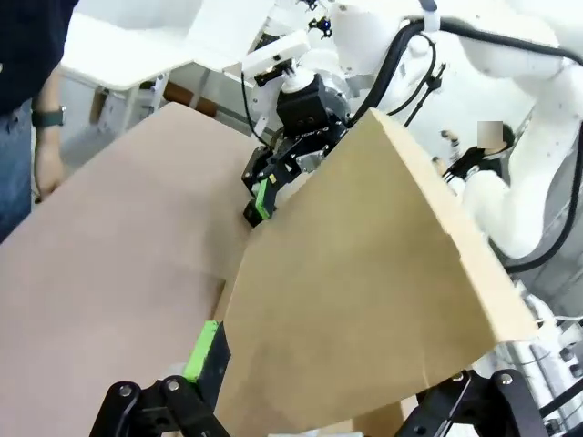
What's the depth to the surface at x=83, y=342? No need to be exact. Don't use digits. twenty-five centimetres
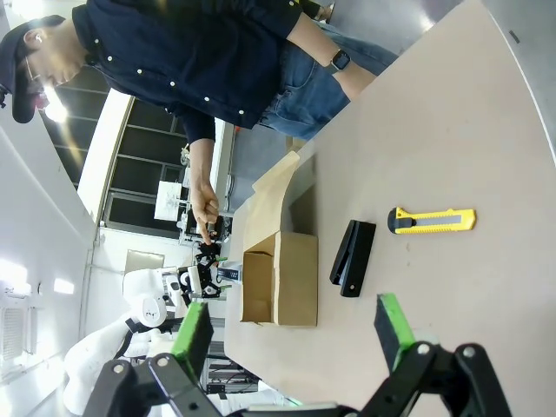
What's the depth to the surface at x=23, y=198? No need to be exact. Don't use digits. two hundred twenty-nine centimetres
